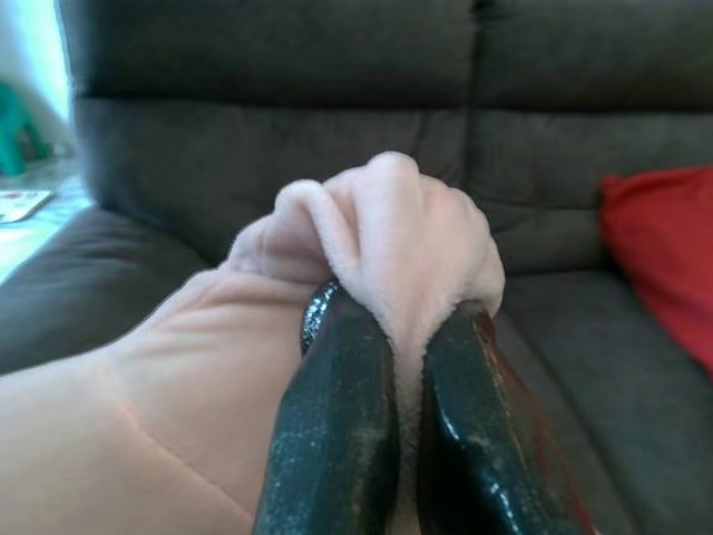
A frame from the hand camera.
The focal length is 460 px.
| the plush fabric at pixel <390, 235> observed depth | 3 in. |
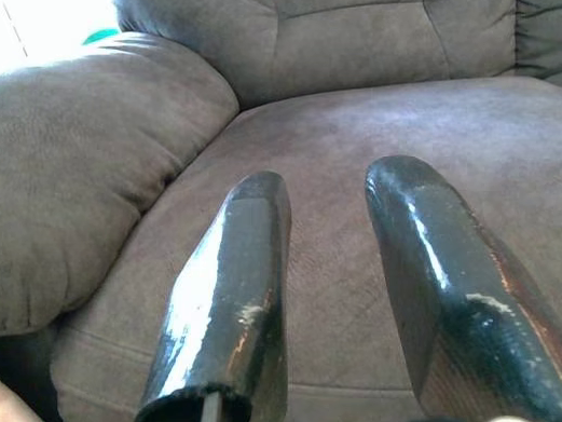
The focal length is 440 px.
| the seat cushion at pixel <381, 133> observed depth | 17 in. |
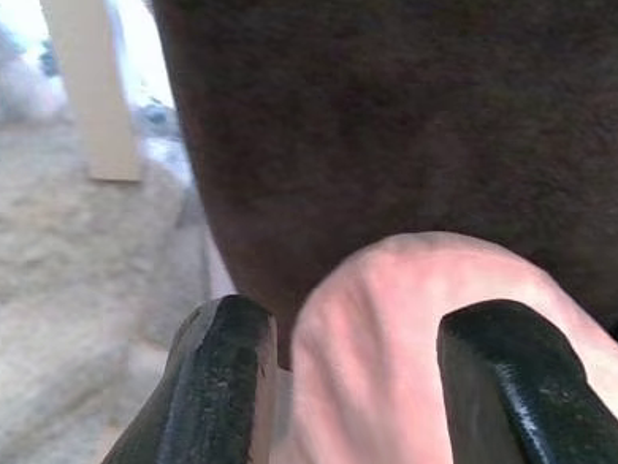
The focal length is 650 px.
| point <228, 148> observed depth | 10 in. |
